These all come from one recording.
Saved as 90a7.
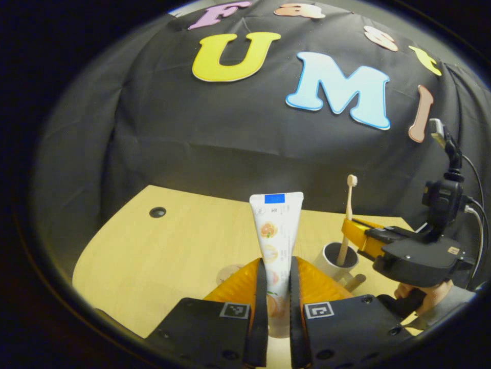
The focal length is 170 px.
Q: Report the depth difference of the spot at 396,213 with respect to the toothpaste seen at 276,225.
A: The spot at 396,213 sits deeper in the scene than the toothpaste seen at 276,225, by 454 millimetres.
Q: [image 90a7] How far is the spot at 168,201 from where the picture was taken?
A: The scene depth at the spot at 168,201 is 570 millimetres.
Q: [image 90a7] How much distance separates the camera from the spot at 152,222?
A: Seen from the camera, the spot at 152,222 lies at a depth of 440 millimetres.
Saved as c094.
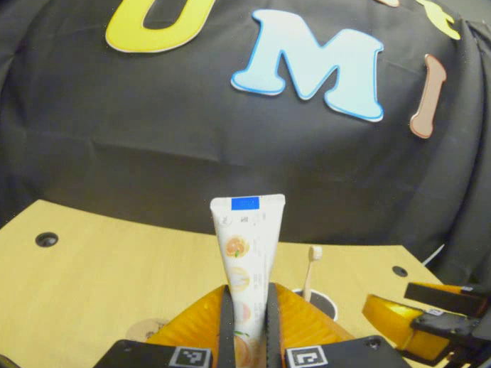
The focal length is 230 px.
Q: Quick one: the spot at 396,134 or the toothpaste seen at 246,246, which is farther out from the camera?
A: Of the pair the toothpaste seen at 246,246 and the spot at 396,134, the one farther out is the spot at 396,134.
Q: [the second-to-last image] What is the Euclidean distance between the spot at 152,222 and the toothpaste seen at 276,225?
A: The vector from the spot at 152,222 to the toothpaste seen at 276,225 has a length of 476 millimetres.
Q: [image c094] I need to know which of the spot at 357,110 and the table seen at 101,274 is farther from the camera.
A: Of the spot at 357,110 and the table seen at 101,274, the one sitting further away is the spot at 357,110.
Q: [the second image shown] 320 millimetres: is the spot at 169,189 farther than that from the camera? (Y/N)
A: Y
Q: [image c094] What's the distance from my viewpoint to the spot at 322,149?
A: From where the picture was taken, the spot at 322,149 is about 560 millimetres away.
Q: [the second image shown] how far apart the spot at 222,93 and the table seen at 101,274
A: The spot at 222,93 and the table seen at 101,274 sit about 513 millimetres from each other.
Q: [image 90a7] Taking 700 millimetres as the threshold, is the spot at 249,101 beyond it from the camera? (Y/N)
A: N
